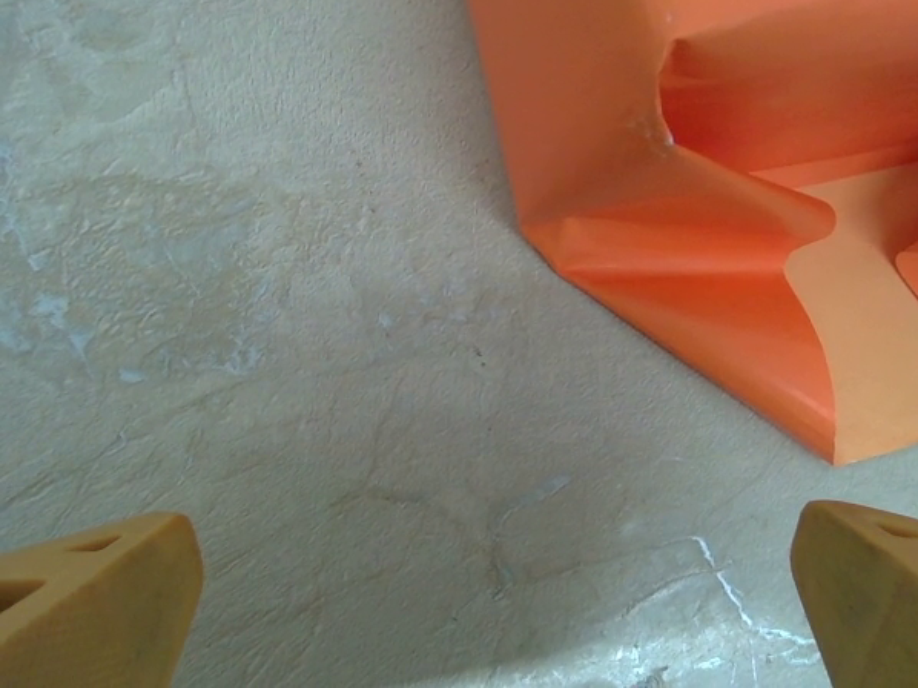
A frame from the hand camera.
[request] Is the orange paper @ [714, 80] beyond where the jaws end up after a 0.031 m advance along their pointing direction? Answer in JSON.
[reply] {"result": false}
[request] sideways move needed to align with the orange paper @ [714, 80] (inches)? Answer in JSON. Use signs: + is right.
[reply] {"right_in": 1.2}
